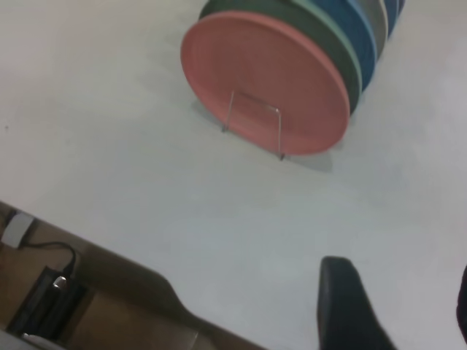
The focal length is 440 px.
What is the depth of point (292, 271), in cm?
50.6
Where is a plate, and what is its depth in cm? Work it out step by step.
Position in the image: (262, 65)
Edge pixels: (186, 34), (346, 127)
Span in the image = sqrt((346 - 186)**2 + (127 - 34)**2) = 185 px
Actual span ~ 19.4 cm
Depth = focal length * actual span / span in the image = 440 * 19.4 / 185 = 46.1 cm
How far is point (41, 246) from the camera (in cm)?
142.0
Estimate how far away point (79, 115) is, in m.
0.588
